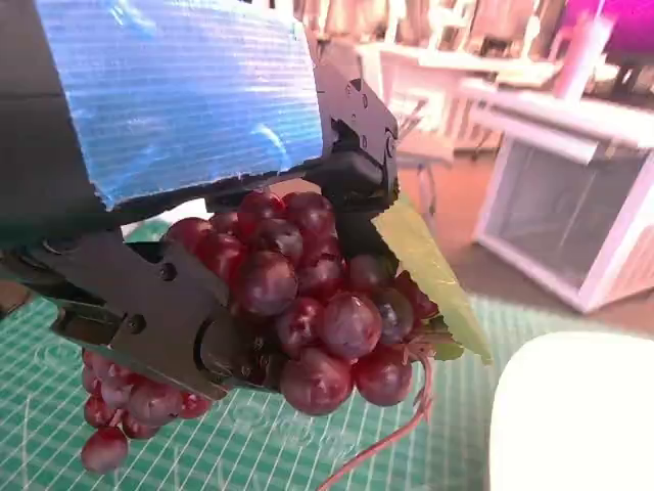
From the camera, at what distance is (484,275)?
1889mm

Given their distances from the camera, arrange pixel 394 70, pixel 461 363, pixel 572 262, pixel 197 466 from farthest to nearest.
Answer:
pixel 394 70 → pixel 572 262 → pixel 461 363 → pixel 197 466

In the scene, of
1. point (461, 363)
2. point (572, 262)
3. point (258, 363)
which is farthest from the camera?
point (572, 262)

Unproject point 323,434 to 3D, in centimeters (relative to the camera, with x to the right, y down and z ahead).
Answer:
(-0.1, 10.3, 22.1)

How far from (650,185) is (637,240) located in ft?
0.82

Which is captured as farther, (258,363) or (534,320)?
(534,320)

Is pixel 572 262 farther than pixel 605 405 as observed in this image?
Yes

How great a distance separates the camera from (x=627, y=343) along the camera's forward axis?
9.21 inches

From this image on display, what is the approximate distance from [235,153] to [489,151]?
12.966ft

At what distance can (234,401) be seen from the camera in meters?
0.23

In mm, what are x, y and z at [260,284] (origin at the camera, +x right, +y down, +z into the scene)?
(-15, 9, 93)

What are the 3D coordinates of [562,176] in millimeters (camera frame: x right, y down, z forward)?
(1003, -303, 1683)

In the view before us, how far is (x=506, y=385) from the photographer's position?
0.633 ft

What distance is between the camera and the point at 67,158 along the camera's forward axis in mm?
51

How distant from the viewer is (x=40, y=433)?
20.0 cm

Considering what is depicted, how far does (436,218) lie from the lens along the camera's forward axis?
7.936 feet

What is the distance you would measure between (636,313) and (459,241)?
83.1cm

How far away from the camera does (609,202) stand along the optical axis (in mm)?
1515

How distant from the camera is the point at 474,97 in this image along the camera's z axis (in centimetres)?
174.5

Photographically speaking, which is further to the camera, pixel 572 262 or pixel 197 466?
pixel 572 262

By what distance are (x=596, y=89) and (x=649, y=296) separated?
974 millimetres

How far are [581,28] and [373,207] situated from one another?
152.7cm

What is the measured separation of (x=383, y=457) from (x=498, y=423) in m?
0.07
